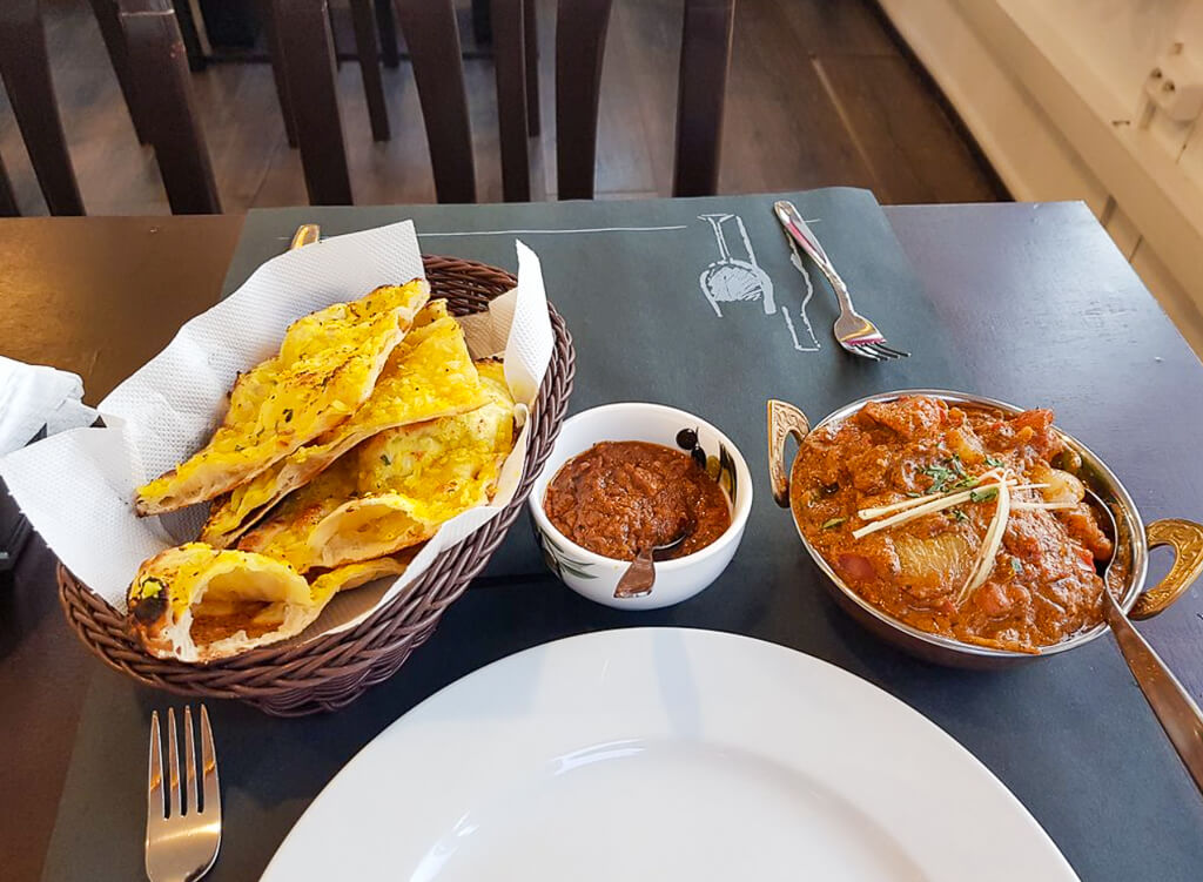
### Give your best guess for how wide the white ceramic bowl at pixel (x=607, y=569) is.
9.9cm

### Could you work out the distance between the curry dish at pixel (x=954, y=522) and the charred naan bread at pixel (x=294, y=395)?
31.0cm

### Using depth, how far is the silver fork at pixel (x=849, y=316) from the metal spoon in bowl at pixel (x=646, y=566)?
27.4cm

